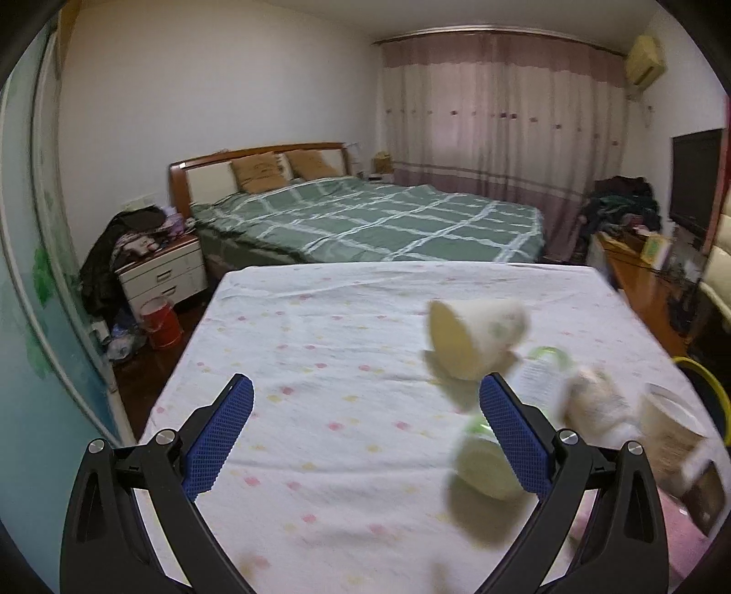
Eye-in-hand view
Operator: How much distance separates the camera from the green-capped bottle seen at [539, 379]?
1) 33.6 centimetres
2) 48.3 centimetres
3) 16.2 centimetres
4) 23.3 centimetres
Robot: 3
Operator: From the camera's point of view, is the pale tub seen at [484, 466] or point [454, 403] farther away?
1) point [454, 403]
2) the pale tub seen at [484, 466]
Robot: 1
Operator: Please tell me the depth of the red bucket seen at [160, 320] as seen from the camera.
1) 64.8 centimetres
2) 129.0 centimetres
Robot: 2
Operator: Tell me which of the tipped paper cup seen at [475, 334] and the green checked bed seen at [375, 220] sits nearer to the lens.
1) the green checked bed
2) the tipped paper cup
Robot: 2
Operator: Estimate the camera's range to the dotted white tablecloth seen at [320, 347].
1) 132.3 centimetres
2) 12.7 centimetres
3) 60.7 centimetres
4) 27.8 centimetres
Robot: 4
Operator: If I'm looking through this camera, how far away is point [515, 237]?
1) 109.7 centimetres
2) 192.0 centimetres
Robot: 1
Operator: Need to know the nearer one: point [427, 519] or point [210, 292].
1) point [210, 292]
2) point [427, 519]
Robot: 2
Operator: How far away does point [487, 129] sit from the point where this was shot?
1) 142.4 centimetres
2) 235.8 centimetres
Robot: 2
